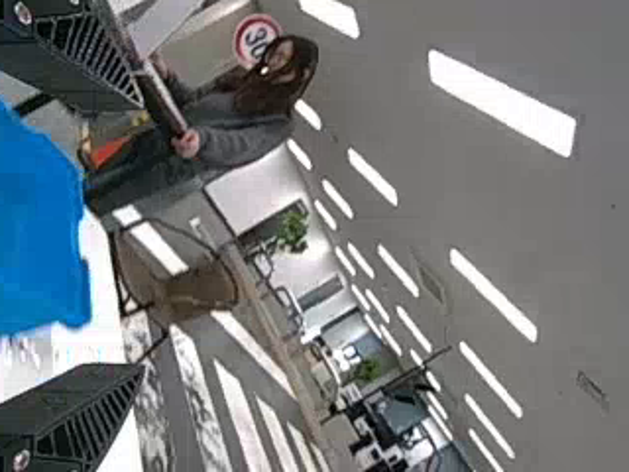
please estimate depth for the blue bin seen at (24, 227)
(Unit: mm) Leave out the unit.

523

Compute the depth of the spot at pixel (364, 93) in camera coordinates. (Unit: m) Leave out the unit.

4.587

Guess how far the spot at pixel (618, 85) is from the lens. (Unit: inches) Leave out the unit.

79.4

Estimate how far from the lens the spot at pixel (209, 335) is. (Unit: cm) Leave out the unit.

413.7

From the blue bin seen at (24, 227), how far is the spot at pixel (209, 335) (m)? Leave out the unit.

3.804

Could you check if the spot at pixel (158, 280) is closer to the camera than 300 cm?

yep

